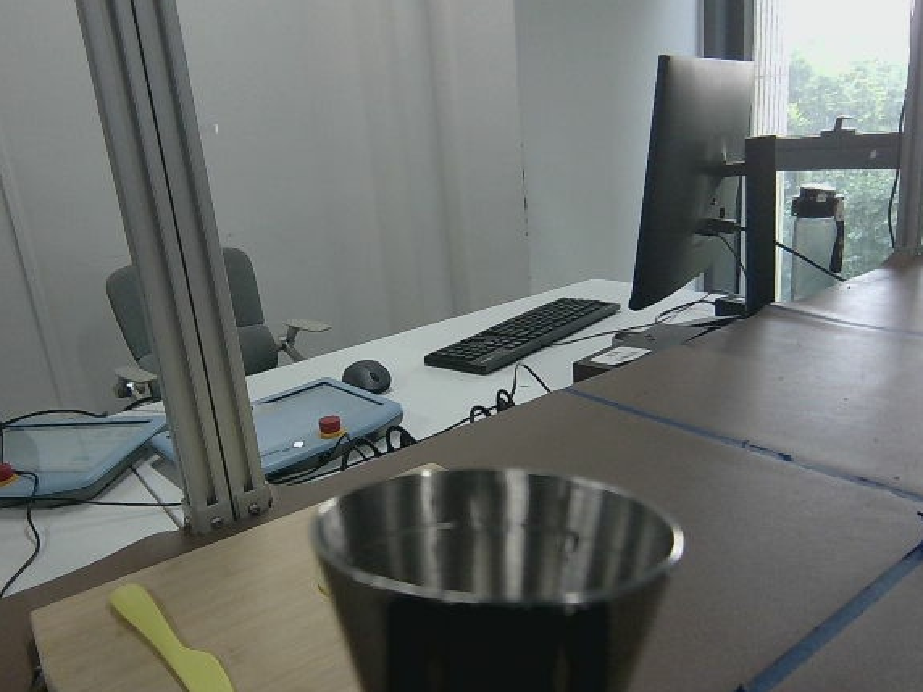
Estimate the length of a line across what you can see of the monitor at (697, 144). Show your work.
Physical size ≈ 30.9 cm
Edges: (681, 285), (708, 59)
Apparent size = √((708 - 681)² + (285 - 59)²) = 228 px
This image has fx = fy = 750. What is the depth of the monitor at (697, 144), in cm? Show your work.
Depth = focal length × physical size / apparent size = 750 × 30.9 / 228 = 101.6 cm
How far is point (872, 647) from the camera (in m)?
0.412
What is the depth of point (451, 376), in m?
1.248
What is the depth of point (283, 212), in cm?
267.4
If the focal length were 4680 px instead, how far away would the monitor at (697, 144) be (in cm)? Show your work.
Depth = focal length × physical size / apparent size = 4680 × 30.9 / 228 = 634.3 cm
